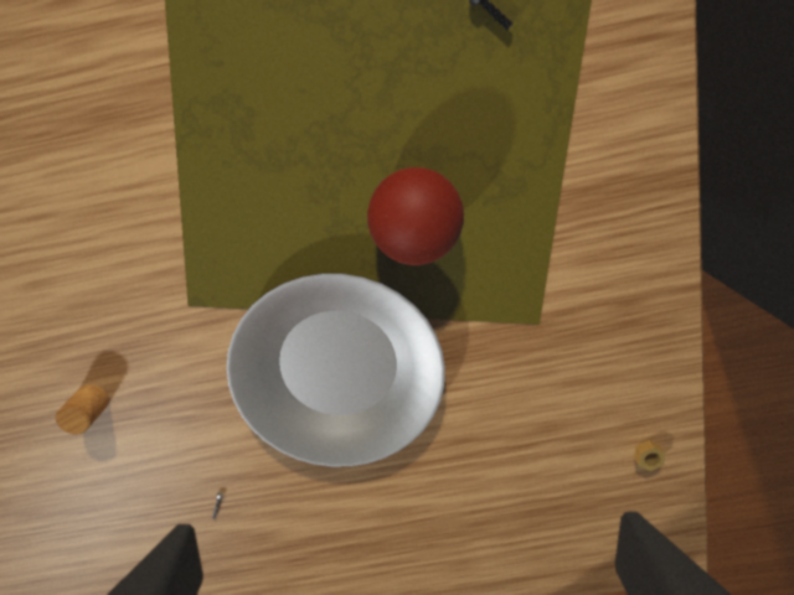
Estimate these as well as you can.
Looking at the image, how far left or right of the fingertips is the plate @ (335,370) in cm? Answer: left by 4.6
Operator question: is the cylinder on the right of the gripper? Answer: No
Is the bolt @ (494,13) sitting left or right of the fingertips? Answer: right
